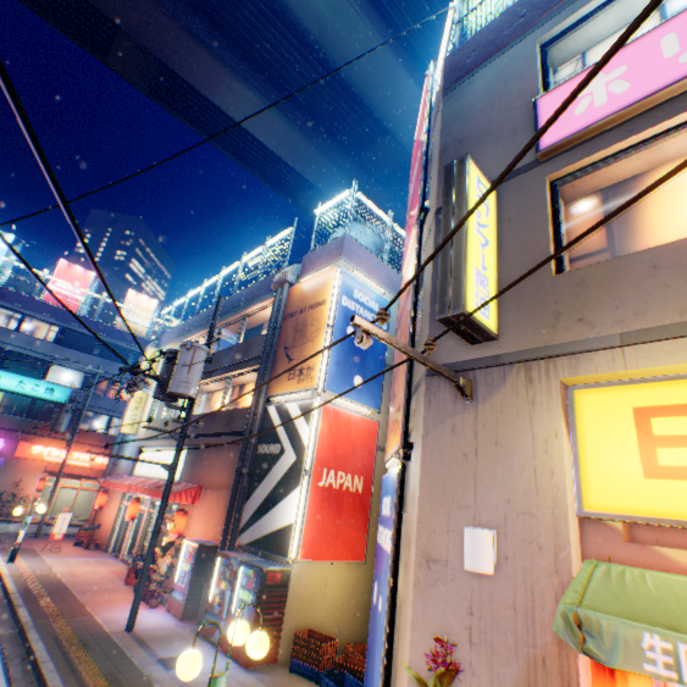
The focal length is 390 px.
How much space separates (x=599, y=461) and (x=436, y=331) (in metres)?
2.72

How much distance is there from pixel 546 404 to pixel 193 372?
9.76 meters

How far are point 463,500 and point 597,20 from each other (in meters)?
7.68

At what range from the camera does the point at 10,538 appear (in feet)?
63.0

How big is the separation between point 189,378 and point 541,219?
9.75 metres

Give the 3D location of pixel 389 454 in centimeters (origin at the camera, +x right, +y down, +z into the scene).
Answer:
(89, 215, 742)

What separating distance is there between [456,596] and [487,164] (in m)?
6.29

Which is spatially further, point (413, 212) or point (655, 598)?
point (413, 212)

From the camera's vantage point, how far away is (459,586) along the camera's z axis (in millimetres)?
4349

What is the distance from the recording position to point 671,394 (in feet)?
12.4

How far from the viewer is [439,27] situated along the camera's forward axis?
19622mm

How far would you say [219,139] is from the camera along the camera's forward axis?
27.5m

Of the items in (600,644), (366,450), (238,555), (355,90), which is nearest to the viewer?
(600,644)

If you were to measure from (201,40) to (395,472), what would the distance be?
922 inches

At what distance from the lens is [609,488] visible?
3.83 meters

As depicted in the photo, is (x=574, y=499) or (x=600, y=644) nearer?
(x=600, y=644)

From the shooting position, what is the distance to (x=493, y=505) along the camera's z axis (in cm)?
442

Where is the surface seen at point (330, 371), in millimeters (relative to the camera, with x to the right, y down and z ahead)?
(-419, 902, 12135)

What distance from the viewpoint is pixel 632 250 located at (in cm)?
501

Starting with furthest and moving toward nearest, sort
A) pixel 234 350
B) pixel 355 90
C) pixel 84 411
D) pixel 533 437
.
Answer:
pixel 84 411 > pixel 355 90 > pixel 234 350 > pixel 533 437

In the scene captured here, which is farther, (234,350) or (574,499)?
(234,350)

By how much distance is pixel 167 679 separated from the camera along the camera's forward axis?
301 inches

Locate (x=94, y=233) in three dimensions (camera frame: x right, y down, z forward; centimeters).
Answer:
(-5073, -2218, 8007)
